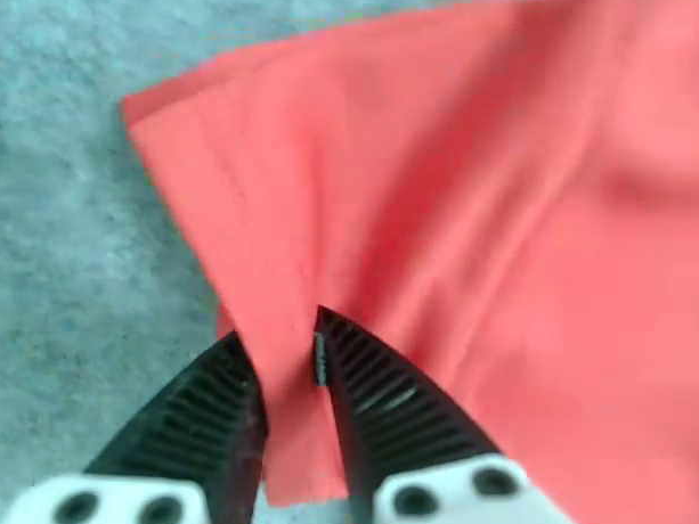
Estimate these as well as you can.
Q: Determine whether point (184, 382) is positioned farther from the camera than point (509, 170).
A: no
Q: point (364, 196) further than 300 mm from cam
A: no
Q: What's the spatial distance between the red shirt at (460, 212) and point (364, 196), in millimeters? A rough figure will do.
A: approximately 25 mm
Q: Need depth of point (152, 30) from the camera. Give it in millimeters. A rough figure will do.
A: approximately 106 mm
